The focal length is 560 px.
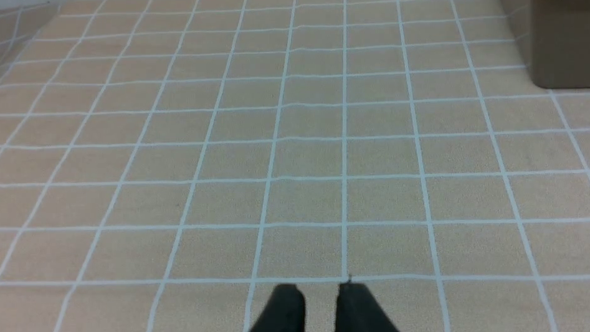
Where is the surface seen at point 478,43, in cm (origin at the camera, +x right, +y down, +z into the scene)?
(14.7, -9.8, 45.3)

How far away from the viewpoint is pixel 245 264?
11.90 inches

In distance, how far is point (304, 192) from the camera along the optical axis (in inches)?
13.39

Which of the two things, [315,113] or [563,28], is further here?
[315,113]

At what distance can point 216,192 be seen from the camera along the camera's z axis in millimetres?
348

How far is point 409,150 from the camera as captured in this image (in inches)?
14.22

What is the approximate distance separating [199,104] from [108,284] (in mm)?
166

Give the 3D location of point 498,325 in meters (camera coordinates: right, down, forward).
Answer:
(0.095, 0.075, 0.261)

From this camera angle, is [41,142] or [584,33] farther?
[41,142]

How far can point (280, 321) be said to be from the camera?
9.5 centimetres

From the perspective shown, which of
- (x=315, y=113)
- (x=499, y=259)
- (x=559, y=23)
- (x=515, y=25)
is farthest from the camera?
(x=515, y=25)

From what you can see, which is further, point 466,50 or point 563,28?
point 466,50

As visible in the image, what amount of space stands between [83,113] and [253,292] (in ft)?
0.72

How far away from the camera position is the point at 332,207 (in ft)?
1.08

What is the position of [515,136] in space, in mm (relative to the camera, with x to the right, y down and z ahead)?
(142, -19, 361)

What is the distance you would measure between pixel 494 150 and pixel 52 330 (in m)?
0.27

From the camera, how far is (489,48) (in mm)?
445

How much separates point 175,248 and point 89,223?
0.06 m

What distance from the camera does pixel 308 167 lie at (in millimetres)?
358

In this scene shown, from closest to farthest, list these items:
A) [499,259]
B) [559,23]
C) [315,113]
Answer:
[499,259]
[559,23]
[315,113]

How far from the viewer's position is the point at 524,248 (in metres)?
0.29

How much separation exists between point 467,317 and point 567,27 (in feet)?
0.66

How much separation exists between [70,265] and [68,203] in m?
0.05
